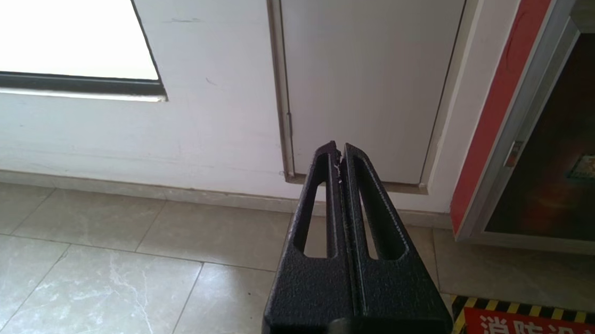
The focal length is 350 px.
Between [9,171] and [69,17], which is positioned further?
[9,171]

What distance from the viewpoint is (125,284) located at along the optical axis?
1261 millimetres

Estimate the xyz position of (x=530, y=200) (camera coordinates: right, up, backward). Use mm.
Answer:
(682, -99, -987)

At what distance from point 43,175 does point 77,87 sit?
0.58 meters

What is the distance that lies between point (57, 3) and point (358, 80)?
3.234ft

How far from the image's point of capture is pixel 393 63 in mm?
1006

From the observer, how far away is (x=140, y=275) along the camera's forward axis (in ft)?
4.21

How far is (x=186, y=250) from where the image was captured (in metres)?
1.36

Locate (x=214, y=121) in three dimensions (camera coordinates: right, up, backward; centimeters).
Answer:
(-29.2, 16.0, -123.2)

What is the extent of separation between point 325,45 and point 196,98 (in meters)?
0.47

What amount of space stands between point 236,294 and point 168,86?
2.452 ft

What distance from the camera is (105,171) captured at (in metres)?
1.52

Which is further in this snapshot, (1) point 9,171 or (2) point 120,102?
(1) point 9,171

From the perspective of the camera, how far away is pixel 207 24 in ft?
3.30

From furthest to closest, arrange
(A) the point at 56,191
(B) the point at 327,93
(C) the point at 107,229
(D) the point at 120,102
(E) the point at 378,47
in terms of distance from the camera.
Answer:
(A) the point at 56,191, (C) the point at 107,229, (D) the point at 120,102, (B) the point at 327,93, (E) the point at 378,47

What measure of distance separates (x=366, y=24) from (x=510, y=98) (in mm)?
415

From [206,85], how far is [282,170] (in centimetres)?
41.5

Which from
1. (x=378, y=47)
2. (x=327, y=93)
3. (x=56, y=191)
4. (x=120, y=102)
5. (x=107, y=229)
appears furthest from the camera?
(x=56, y=191)

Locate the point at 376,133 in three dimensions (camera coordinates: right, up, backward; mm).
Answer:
(271, 114, -1177)

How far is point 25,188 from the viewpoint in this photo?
166.5 centimetres

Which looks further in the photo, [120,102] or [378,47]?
[120,102]

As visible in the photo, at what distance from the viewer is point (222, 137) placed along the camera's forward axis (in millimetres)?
1275

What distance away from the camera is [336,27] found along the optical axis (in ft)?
3.18
